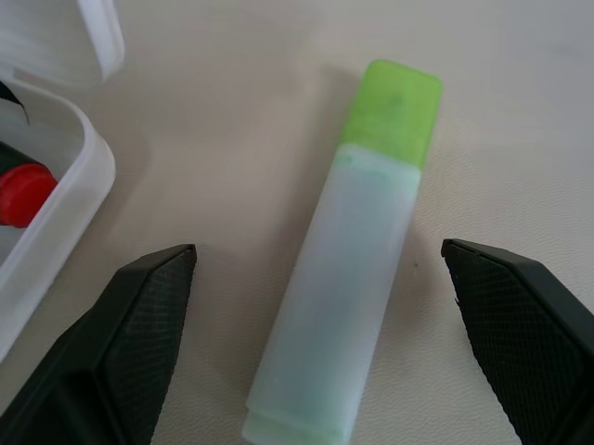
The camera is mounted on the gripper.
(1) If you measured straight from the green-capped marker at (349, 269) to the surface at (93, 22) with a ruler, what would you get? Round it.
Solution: 7 centimeters
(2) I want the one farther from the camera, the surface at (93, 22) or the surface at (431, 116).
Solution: the surface at (431, 116)
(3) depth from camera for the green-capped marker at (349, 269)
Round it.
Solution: 9 centimeters
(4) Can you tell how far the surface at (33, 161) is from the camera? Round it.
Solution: 9 centimeters
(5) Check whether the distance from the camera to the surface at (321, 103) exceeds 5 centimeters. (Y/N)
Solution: Y
